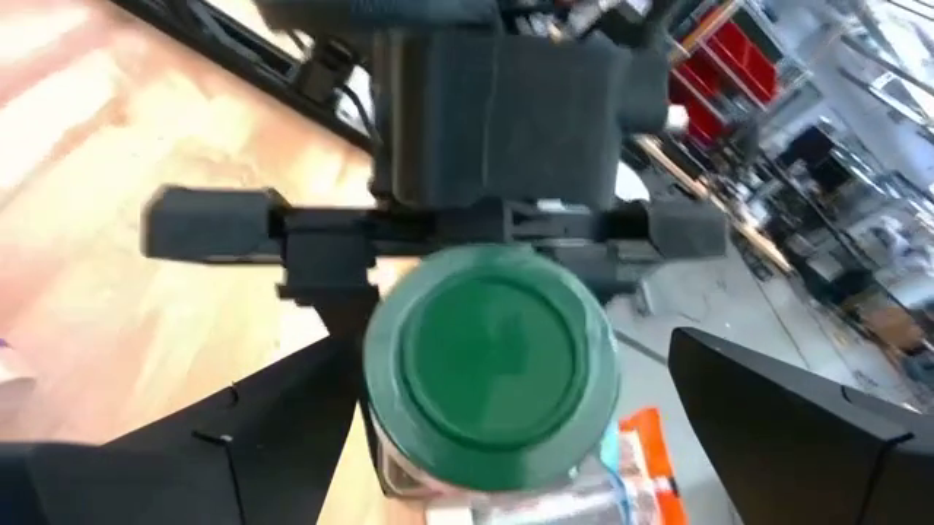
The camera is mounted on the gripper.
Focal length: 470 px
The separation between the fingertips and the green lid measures 0.030 m.
